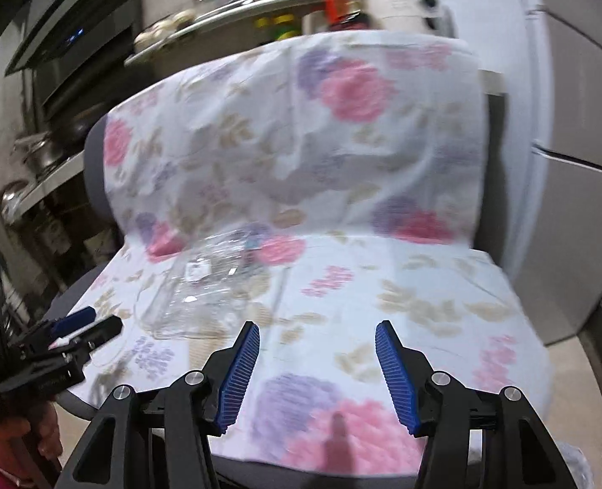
How big is the depth gap between the spot at pixel <301, 162> and the spot at pixel <147, 320>? [metres] Digits only.

0.094

What's farther from the viewpoint: the spot at pixel <112, 139> or the spot at pixel <207, 290>?

spot at pixel <112, 139>

Depth of the spot at pixel <399, 448> from the viewer? [metres] Digits only.

0.143

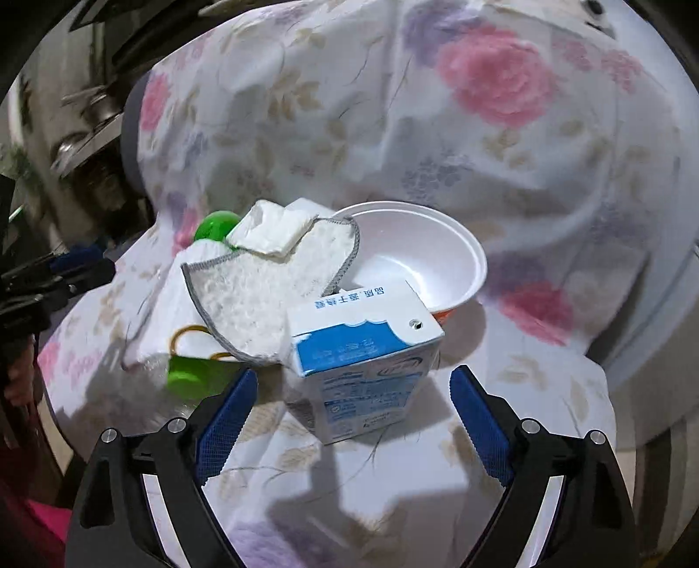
How big is the depth gap between the spot at pixel <374, 503> and the spot at pixel <395, 360>? [metres] Digits only.

0.028

What's farther from the viewpoint: the spot at pixel <473, 290> or the spot at pixel <388, 333>?

spot at pixel <473, 290>

Depth of the spot at pixel <566, 227> from the viewer? [metres] Digits only.

0.190

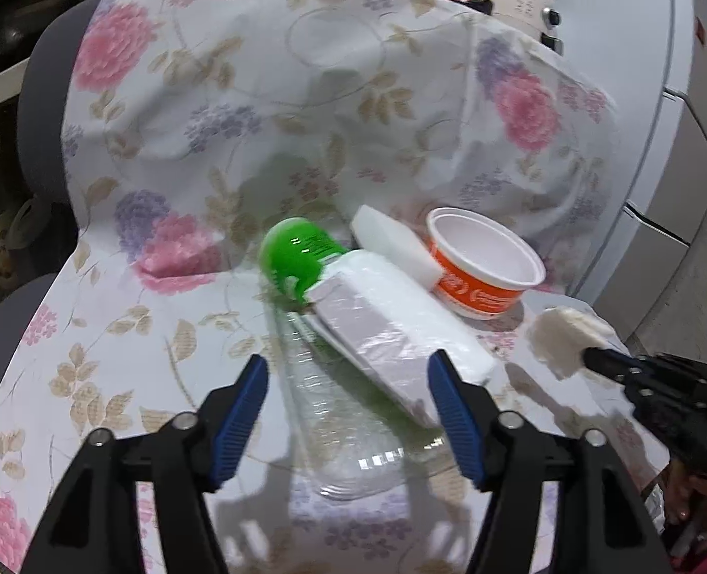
How big is the depth gap between the spot at pixel <349, 37> and the spot at pixel <424, 546>? [metres] Digits only.

0.092

What's farther from the viewpoint: the spot at pixel <313, 545> or the spot at pixel <322, 317>?

spot at pixel <322, 317>

Depth of the spot at pixel <461, 25> from the viewer? [metres] Digits only.

0.256

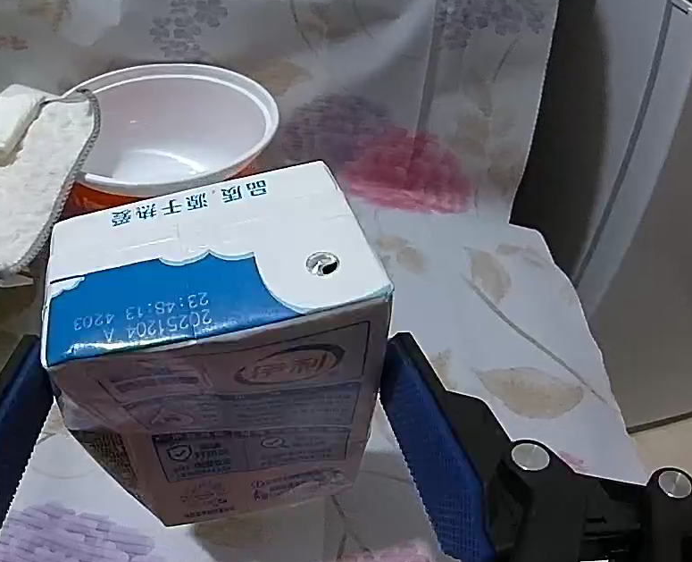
What's farther from the viewpoint: the spot at pixel <207, 490> or the spot at pixel <321, 85>?

spot at pixel <321, 85>

Depth of the spot at pixel <414, 192> from the viewer? [metres] Digits only.

0.421

